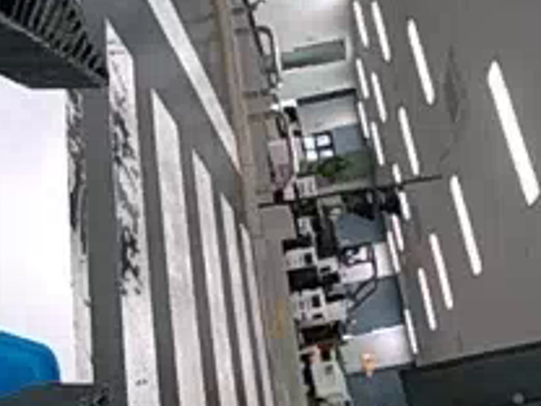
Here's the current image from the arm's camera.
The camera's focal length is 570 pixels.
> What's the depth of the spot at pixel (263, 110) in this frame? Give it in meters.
8.319 meters
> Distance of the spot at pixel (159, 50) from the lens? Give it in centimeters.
451.4 centimeters
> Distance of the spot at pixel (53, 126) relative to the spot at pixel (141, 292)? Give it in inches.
95.5 inches
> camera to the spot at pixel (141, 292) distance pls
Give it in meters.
3.020 meters
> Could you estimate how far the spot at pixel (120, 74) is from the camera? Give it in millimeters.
3471 millimeters
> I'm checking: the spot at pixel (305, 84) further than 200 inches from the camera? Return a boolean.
true
